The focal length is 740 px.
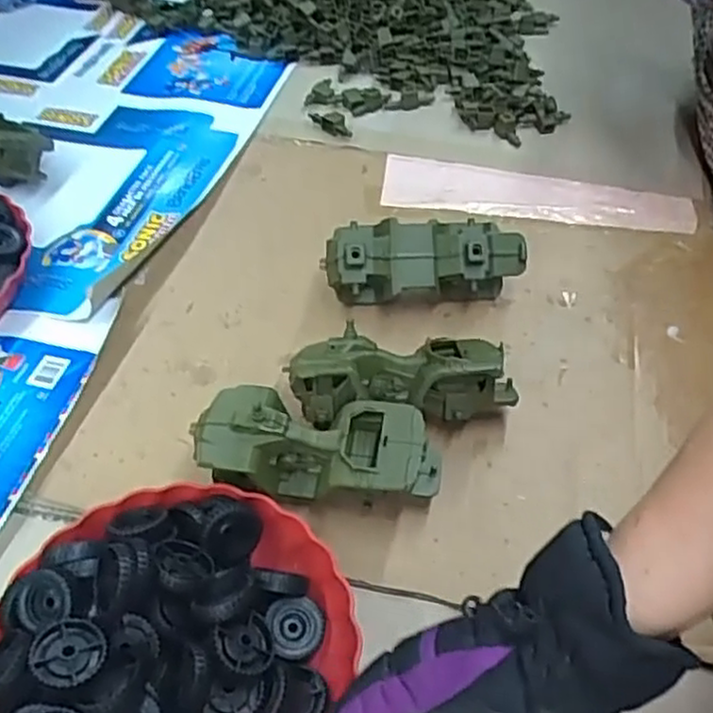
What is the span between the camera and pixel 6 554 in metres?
0.574

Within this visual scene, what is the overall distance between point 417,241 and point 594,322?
0.195m

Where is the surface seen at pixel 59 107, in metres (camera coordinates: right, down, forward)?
(-0.416, -0.349, 1.032)

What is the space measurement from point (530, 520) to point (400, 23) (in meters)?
0.821

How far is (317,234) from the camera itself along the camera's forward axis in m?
0.786

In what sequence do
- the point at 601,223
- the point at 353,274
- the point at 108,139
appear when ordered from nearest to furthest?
the point at 353,274 → the point at 601,223 → the point at 108,139

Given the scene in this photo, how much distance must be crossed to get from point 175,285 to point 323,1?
0.601m

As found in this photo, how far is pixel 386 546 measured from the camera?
1.870 ft

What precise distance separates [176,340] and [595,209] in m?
0.497

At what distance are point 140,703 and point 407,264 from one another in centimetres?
43.3

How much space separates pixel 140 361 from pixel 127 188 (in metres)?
0.291

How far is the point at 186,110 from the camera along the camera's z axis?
99.7 cm

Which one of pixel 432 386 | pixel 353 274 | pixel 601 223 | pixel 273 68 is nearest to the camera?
pixel 432 386

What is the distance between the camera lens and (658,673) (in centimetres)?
33.1

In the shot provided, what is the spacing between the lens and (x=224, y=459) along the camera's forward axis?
54.9cm

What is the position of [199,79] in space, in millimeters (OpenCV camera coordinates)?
(-223, -394, 1047)

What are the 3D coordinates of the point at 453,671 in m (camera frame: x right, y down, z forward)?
(0.046, 0.150, 0.350)

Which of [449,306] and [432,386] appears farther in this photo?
[449,306]

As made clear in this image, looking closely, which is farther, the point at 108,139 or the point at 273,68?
the point at 273,68

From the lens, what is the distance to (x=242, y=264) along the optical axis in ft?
2.520

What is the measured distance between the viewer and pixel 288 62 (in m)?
1.101

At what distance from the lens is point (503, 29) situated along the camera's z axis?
1.106m

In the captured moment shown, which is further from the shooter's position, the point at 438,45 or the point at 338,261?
the point at 438,45
